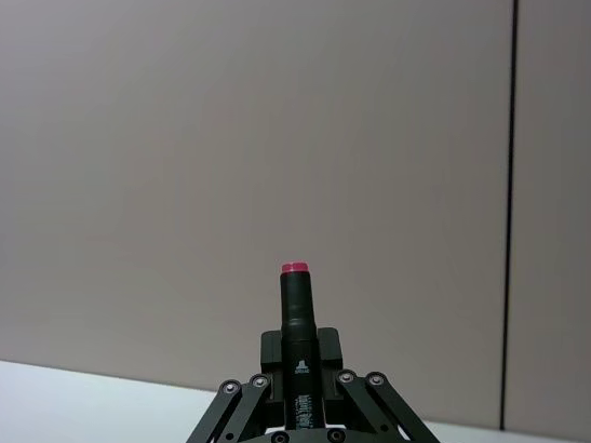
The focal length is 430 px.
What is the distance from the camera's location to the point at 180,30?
16.02 inches

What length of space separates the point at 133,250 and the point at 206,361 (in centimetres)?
16.3

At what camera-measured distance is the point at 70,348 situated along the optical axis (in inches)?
23.31

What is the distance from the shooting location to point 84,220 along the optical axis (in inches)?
20.24

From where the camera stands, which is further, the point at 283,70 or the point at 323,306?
the point at 323,306

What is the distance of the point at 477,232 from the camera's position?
1.228 feet

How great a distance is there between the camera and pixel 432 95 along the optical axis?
354 millimetres

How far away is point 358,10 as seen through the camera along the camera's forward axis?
353mm

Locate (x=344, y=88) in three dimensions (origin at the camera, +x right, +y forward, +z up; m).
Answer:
(0.043, 0.376, 0.118)

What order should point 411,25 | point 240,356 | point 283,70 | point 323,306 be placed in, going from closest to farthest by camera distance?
point 411,25, point 283,70, point 323,306, point 240,356

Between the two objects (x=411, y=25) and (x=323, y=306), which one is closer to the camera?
(x=411, y=25)

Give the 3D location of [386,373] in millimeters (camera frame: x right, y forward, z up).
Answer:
(94, 445, -158)

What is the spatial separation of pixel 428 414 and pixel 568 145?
0.959 feet

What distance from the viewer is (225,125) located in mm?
422

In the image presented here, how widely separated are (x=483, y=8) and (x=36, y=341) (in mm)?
679

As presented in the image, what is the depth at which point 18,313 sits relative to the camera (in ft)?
1.935

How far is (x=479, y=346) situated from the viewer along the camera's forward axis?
404 millimetres

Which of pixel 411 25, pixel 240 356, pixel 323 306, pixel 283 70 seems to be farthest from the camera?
pixel 240 356

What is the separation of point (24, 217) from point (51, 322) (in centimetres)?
15.5

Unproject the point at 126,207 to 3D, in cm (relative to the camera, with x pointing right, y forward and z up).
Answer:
(-19.7, 49.2, 1.6)

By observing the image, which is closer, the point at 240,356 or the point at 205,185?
the point at 205,185

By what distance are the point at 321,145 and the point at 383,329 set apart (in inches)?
7.62

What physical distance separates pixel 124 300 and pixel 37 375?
194 millimetres
